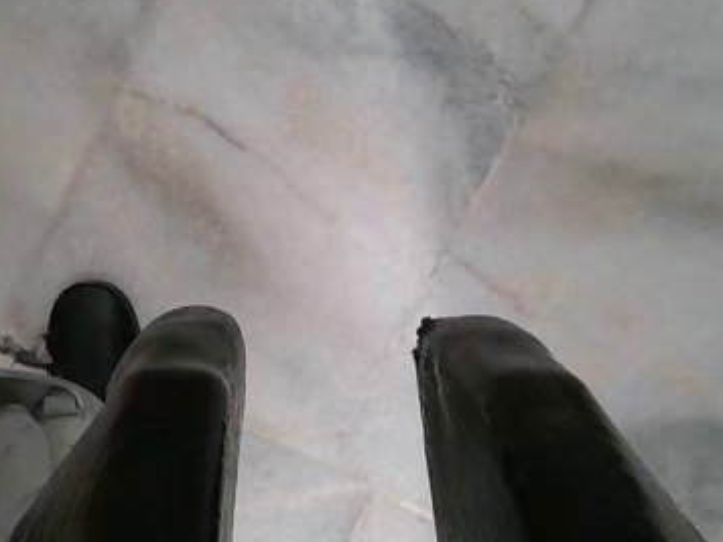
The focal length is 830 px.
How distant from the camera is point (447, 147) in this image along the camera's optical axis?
2.140 feet

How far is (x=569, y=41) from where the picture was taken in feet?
2.171

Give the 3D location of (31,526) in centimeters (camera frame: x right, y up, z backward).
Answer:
(-2.6, -2.0, -6.1)

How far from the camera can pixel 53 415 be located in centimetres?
30.4

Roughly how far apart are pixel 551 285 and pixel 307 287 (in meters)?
0.197

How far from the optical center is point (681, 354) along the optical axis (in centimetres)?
70.4

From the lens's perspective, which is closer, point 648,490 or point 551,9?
point 648,490

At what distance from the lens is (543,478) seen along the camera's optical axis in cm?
6.5

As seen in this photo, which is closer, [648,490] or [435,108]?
[648,490]

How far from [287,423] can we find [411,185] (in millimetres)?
212

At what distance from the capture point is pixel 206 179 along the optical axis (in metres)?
0.622

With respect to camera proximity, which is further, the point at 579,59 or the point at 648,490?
the point at 579,59

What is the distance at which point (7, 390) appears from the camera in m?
0.297

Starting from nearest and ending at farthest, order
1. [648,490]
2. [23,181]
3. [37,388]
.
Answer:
[648,490] → [37,388] → [23,181]

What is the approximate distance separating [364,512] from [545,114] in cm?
34.9

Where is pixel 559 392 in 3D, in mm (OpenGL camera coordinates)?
(18, -11, -76)

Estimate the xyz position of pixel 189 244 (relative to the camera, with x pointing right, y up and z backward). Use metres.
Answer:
(-0.134, 0.021, -0.624)

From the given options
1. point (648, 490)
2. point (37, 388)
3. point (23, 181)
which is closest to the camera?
point (648, 490)

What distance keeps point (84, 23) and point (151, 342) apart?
0.580m

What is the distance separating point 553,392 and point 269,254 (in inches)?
22.35

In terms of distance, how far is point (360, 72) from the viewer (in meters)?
0.635

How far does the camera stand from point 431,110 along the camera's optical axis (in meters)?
0.648

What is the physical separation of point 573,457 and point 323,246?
0.578 meters
